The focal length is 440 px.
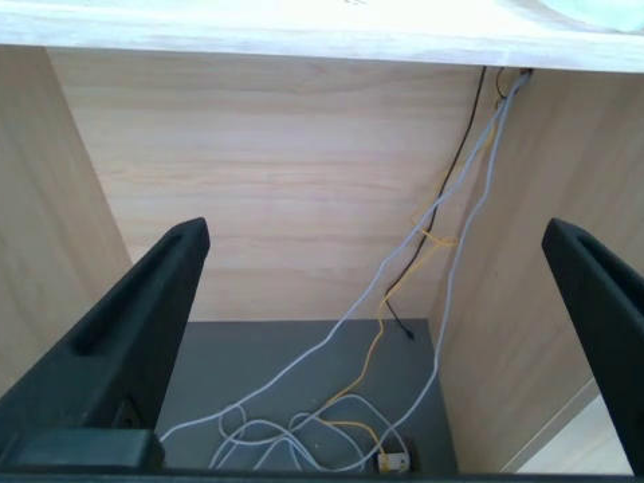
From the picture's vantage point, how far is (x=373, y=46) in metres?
0.195

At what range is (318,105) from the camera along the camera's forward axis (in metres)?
0.811

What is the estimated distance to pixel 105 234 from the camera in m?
0.939

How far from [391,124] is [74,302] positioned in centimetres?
65.2

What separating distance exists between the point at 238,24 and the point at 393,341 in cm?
111.0

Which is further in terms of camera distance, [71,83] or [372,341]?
[372,341]

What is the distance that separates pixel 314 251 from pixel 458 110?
45.3 centimetres

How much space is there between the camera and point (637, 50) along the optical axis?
0.192 meters

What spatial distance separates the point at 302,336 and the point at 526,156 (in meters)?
0.747

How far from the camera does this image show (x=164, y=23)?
7.75 inches

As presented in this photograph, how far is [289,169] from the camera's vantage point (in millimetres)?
907

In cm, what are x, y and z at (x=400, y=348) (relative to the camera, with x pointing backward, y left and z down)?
(-120.6, -21.2, 29.1)

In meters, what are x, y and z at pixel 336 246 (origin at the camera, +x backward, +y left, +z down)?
(-1.058, -0.034, 0.014)

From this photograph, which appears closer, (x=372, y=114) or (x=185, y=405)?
(x=372, y=114)

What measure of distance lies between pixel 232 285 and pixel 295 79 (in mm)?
567

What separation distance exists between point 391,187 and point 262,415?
623mm

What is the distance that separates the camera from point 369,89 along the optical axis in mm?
790

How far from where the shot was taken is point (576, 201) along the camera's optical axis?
1.957 feet

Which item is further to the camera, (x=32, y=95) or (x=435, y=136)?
(x=435, y=136)

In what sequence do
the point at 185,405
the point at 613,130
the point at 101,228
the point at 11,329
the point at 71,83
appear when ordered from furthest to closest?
the point at 185,405
the point at 101,228
the point at 71,83
the point at 11,329
the point at 613,130

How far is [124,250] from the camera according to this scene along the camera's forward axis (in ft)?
3.375

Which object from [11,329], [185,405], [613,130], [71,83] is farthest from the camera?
[185,405]

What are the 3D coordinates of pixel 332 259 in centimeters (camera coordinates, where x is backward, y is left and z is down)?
(-109.3, -2.5, 4.7)
